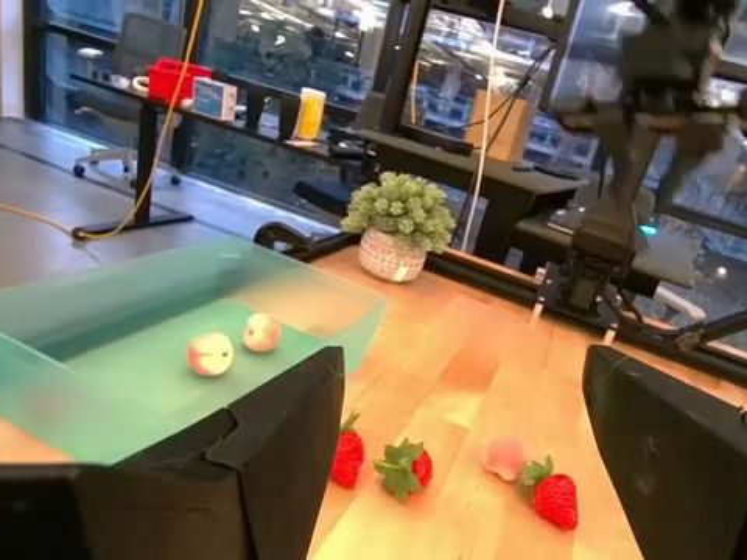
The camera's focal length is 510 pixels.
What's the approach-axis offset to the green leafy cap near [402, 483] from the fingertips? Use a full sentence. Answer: The forward offset of the green leafy cap near [402, 483] from the gripper's fingertips along the gripper's pointing direction is 16.6 cm.
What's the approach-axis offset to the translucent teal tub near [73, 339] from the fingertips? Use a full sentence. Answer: The forward offset of the translucent teal tub near [73, 339] from the gripper's fingertips along the gripper's pointing direction is 24.0 cm.
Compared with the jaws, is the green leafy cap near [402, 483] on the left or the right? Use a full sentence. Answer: To line up with the green leafy cap near [402, 483], the gripper must shift left.
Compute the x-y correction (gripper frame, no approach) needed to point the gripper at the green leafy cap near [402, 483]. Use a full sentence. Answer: The in-plane displacement from the gripper axis to the green leafy cap near [402, 483] amounts to 1.9 cm to the left and 17.6 cm down.
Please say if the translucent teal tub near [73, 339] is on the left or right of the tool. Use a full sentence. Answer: Relative to the gripper, the translucent teal tub near [73, 339] is on the left.
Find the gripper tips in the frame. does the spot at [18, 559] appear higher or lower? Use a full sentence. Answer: In the frame, the spot at [18, 559] appears lower than the gripper tips.
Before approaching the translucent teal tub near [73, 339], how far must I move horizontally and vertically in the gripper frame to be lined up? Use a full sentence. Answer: To line the gripper up with the translucent teal tub near [73, 339] in its own frame, it should move 26.6 cm to the left and 11.0 cm down.
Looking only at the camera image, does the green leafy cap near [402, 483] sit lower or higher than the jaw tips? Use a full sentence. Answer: In the camera image, the green leafy cap near [402, 483] appears lower than the jaw tips.
